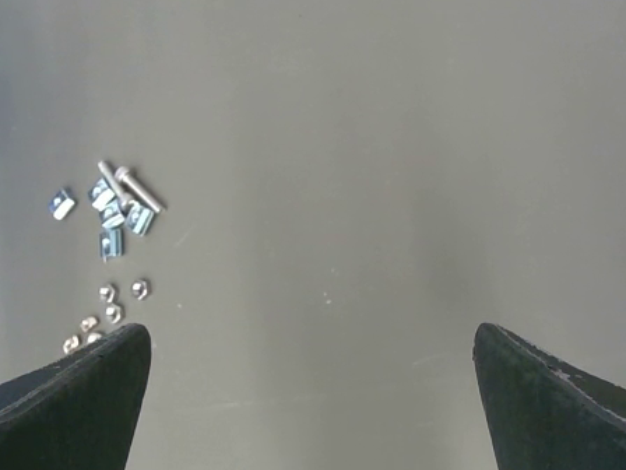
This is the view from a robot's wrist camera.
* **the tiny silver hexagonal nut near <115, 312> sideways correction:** left by 14.8 cm
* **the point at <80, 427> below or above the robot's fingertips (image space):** below
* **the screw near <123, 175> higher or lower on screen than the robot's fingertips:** higher
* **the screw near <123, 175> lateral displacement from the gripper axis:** left by 14.5 cm
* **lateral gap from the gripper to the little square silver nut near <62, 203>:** left by 20.1 cm
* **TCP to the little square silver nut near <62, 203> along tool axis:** 23.0 cm
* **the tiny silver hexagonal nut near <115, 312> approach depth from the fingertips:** 14.8 cm
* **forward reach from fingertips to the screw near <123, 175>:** 23.0 cm
